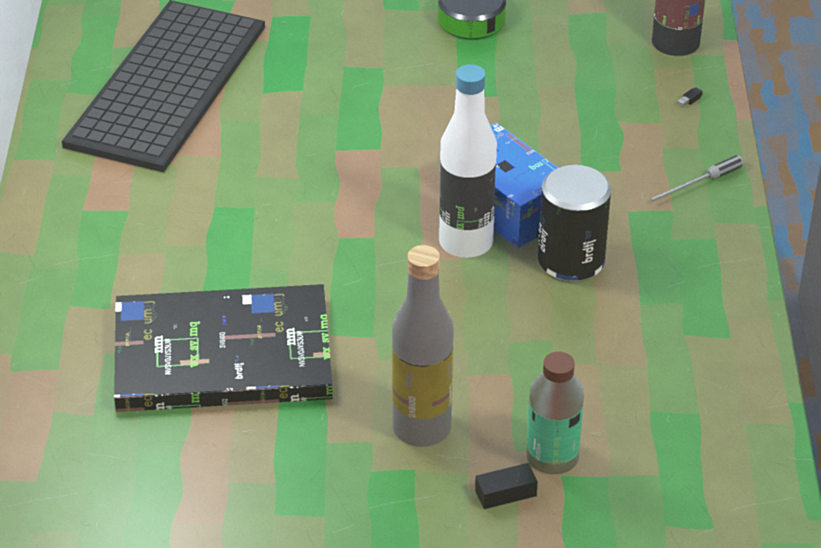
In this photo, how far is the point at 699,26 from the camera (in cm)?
264.1

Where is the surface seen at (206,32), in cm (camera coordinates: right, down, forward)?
(-25.2, -29.8, 266.1)

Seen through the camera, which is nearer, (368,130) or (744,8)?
(368,130)

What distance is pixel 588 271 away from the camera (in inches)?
92.25

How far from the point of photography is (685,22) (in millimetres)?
2623

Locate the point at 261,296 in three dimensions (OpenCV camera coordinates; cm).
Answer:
(-15.9, 2.4, 230.2)

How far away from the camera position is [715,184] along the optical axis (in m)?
2.48

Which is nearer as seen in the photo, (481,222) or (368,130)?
(481,222)

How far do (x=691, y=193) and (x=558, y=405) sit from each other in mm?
475

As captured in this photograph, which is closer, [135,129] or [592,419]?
[592,419]

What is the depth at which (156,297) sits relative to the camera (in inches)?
90.58

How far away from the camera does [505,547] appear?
2.07 m

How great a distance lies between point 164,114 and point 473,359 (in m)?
0.53

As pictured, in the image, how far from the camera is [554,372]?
2065 mm

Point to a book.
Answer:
(221, 348)

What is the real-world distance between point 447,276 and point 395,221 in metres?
0.11

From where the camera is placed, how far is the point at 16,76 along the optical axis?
2568 mm

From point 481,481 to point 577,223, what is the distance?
0.33 meters
